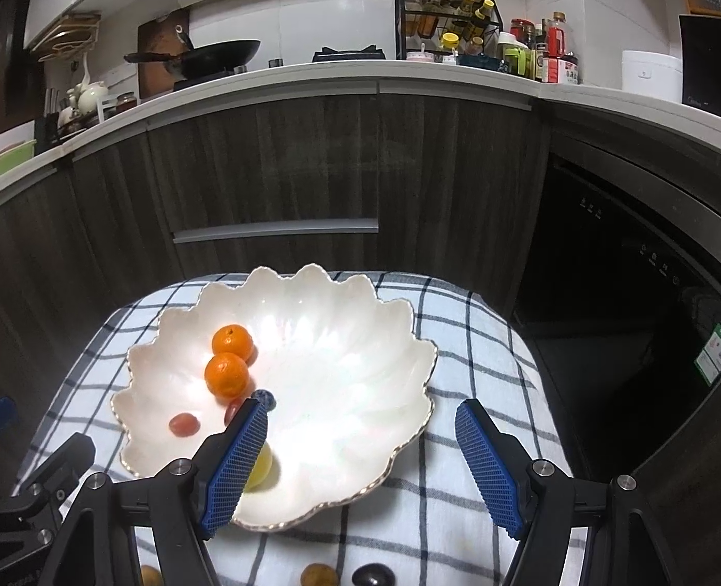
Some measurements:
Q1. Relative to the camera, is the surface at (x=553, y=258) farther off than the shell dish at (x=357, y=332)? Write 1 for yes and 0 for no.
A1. 1

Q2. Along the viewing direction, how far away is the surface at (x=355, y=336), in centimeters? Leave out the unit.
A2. 33

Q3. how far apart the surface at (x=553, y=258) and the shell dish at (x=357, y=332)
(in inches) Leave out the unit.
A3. 22

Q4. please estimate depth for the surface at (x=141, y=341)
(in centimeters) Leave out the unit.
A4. 35

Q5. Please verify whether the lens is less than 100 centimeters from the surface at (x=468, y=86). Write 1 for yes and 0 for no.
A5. 1

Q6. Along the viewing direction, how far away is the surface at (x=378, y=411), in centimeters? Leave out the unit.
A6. 26

